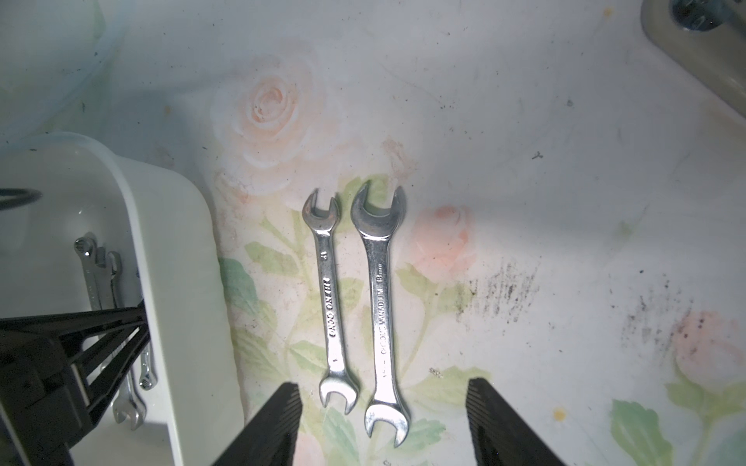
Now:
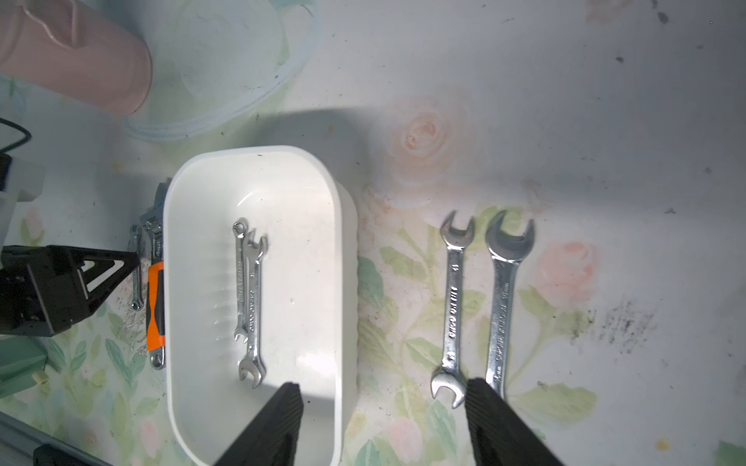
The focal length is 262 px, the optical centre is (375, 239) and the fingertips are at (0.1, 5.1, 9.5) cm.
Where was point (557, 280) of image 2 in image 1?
[434, 253]
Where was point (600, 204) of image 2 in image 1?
[466, 159]
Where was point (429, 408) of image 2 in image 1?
[325, 417]
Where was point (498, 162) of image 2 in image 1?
[354, 124]
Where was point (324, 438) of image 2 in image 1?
out of view
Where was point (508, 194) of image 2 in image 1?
[370, 161]
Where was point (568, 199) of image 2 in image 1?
[432, 158]
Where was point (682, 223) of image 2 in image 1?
[550, 168]
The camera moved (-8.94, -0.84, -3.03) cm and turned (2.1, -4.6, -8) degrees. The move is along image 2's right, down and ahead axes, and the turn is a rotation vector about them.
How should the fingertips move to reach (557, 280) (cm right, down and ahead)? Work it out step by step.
Same point in image 1: (434, 253)
Lens distortion: small
With the camera's turn undone = (434, 253) rotated by (-2.1, 4.6, 8) degrees = (453, 273)
Disparity in x = 453 - 557 = -104 px
Pixels from centre = 453 - 375 = 78 px
Depth = (focal length * move right - pixels from centre * move ahead) / disparity = (262 * (-8.94) - 78 * (-3.03)) / (-104) = (-2342.28 - (-236.34)) / (-104) = -2105.94 / (-104) = 20.2 cm
Right of the camera: about 14.0 cm
Down from the camera: about 2.9 cm
From the fingertips = (right, down, depth) - fingertips = (14.0, 2.9, 20.2) - (0.1, 5.1, 9.5) = (13.9, -2.2, 10.7) cm
Would closing now pinch that exact spot? no
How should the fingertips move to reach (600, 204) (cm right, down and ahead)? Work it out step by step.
Same point in image 1: (466, 159)
Lens distortion: small
With the camera's turn undone = (466, 159) rotated by (-2.1, 4.6, 8) degrees = (499, 182)
Disparity in x = 499 - 600 = -101 px
Pixels from centre = 499 - 375 = 124 px
Depth = (focal length * move right - pixels from centre * move ahead) / disparity = (262 * (-8.94) - 124 * (-3.03)) / (-101) = (-2342.28 - (-375.72)) / (-101) = -1966.56 / (-101) = 19.5 cm
Right of the camera = (x - centre x) * depth / focal length = (600 - 375) * 19.5 / 262 = 16.7 cm
Down from the camera = (y - centre y) * depth / focal length = (204 - 239) * 19.5 / 262 = -2.6 cm
From the fingertips = (right, down, depth) - fingertips = (16.7, -2.6, 19.5) - (0.1, 5.1, 9.5) = (16.6, -7.7, 10.0) cm
Would closing now pinch that exact spot? no
